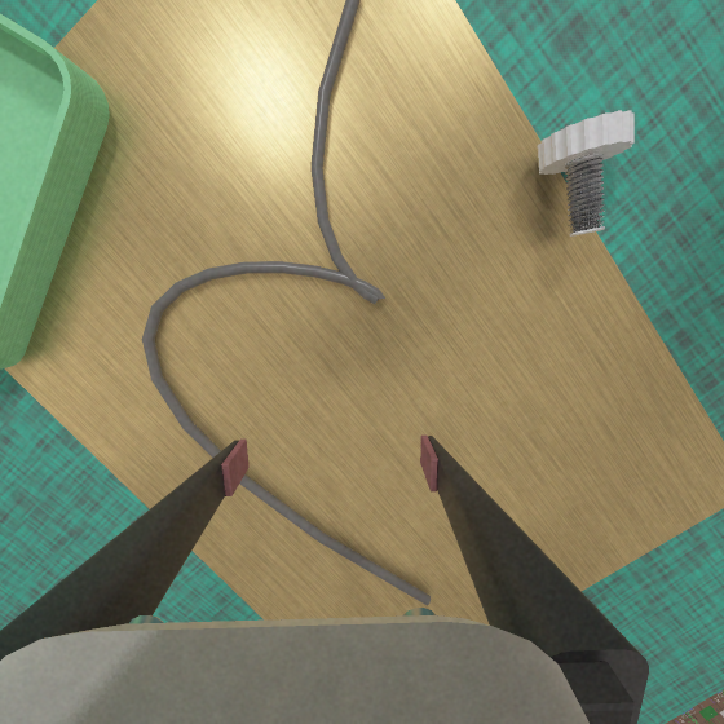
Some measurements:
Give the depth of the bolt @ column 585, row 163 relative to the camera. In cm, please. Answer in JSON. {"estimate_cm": 16.0}
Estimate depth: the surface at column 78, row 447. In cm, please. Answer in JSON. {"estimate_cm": 22.0}
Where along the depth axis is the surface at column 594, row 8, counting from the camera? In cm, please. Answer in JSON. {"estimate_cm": 16.8}
